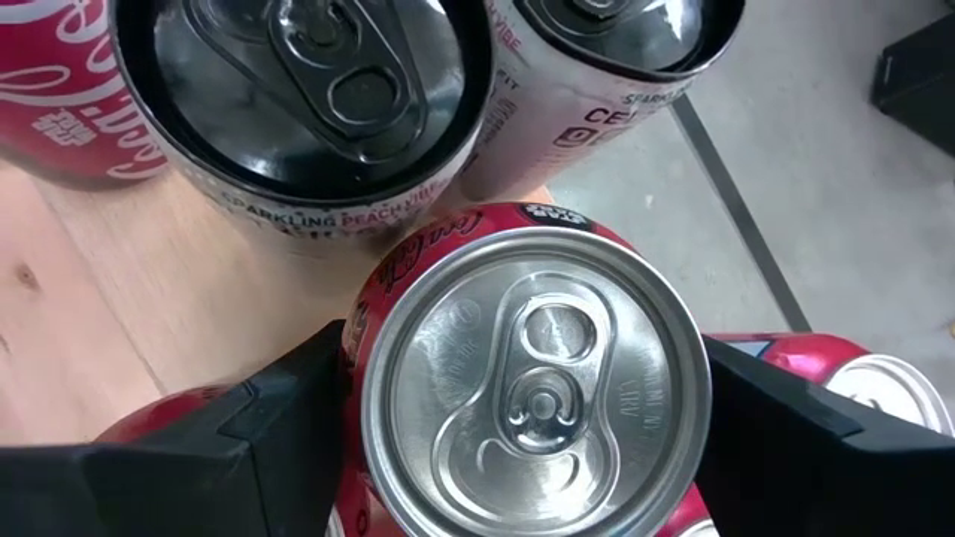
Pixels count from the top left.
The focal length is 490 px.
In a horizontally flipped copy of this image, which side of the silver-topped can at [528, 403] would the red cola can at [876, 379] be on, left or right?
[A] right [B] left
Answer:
B
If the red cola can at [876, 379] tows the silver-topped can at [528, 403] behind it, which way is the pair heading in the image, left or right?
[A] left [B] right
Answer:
B
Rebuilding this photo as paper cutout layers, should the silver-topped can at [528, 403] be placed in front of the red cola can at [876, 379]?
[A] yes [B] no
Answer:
A
